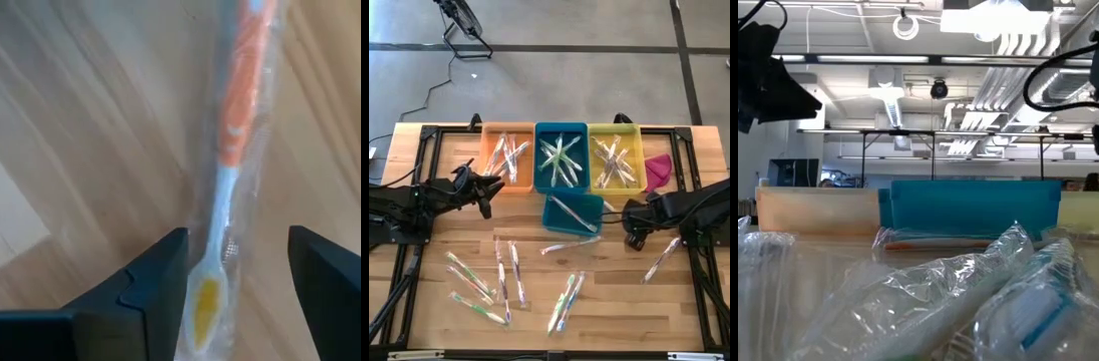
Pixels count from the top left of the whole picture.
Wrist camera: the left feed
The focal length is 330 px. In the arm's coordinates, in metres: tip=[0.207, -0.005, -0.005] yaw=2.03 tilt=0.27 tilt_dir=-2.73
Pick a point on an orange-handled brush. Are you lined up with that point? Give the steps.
Orange-handled brush: at (227, 192)
Spot straight below the gripper: (243, 234)
Error right in the picture ≈ -0.006 m
Error up in the picture ≈ 0.015 m
Picture right, in the arm's axes = (cos(yaw), sin(yaw)) = (cos(2.03), sin(2.03)) = (-0.443, 0.896)
Picture up, in the arm's axes = (-sin(yaw), cos(yaw)) = (-0.896, -0.443)
Move = error right × picture right + error up × picture up = -0.006 × (-0.443, 0.896) + 0.015 × (-0.896, -0.443) = (-0.011, -0.012) m
Goal = tip + move = (0.207, -0.005) + (-0.011, -0.012) = (0.196, -0.017) m
Distance to move = √((-0.011)² + (-0.012)²) = 0.016 m
Lined up (within 0.02 m)? 0.016 < 0.02, so yes
